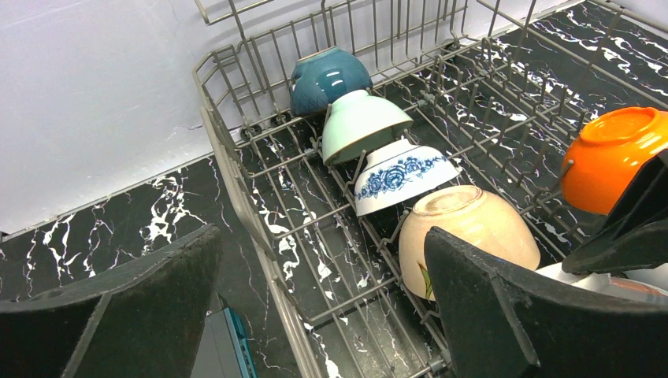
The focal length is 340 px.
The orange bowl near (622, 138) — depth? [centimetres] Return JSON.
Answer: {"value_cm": 27.9}
